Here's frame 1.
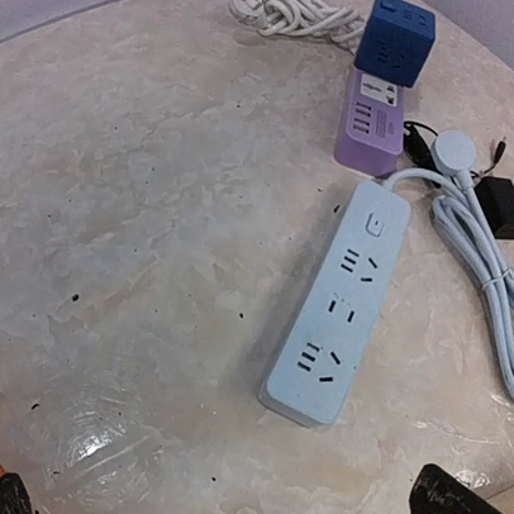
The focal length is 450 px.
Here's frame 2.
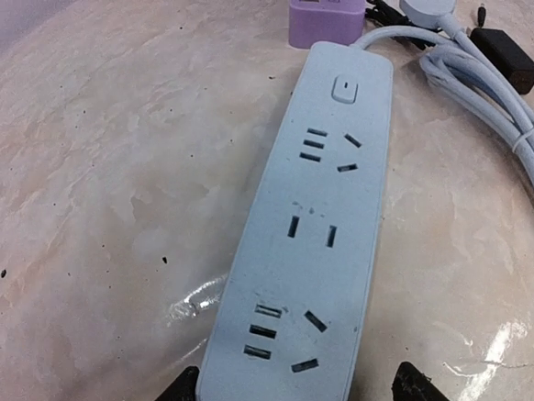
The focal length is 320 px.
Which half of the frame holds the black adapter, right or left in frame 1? right
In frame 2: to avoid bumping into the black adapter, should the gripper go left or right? left
